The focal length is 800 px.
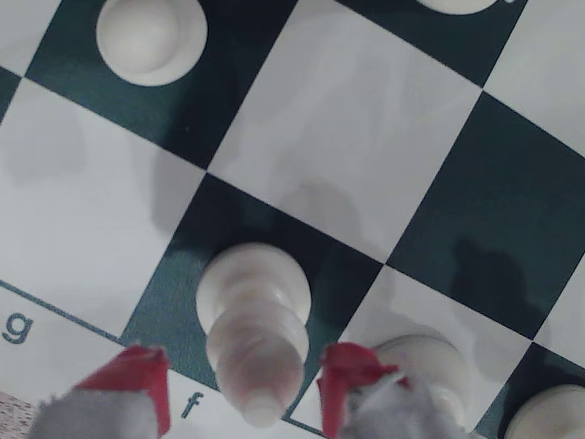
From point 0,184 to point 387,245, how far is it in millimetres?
71

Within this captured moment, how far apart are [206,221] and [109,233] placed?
0.017m

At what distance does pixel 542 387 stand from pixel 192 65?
9.6cm

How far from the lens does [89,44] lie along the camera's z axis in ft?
0.426

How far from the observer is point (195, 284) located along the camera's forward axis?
14.3 cm

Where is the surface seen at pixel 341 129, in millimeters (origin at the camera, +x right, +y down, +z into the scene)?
(9, -16, 138)

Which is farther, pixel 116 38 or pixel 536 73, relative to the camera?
pixel 536 73

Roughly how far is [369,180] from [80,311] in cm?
5.8

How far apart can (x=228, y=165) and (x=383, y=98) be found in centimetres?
3.0

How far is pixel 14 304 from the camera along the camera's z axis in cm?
14.0

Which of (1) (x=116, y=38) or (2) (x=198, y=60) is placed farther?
(2) (x=198, y=60)

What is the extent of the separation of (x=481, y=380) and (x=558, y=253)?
3.0 centimetres

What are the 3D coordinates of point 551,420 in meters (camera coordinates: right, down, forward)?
(0.054, 0.041, 0.151)

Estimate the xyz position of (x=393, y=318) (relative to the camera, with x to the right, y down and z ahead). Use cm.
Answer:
(1.9, 1.9, 14.8)

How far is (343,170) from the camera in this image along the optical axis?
5.52 inches

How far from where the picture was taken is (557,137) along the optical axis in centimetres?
14.3

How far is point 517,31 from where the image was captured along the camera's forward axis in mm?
137

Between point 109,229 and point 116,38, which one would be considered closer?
point 116,38

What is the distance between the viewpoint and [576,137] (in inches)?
5.64

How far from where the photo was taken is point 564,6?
0.137 meters

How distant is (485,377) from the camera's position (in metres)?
0.154
